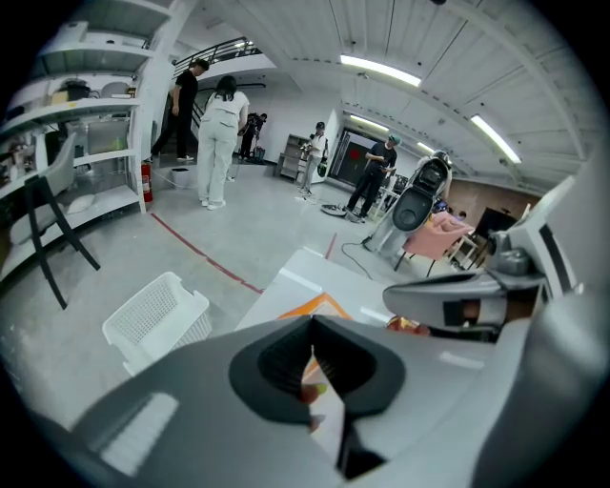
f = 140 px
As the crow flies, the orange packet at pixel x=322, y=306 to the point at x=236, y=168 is 10.2 ft.
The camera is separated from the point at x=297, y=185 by 11.7 ft.
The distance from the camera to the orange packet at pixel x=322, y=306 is 0.7 ft.
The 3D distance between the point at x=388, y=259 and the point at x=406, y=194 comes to 2.6 ft.
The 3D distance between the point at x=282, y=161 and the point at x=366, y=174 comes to 8.2 ft.
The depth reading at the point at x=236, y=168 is 8.1 ft.
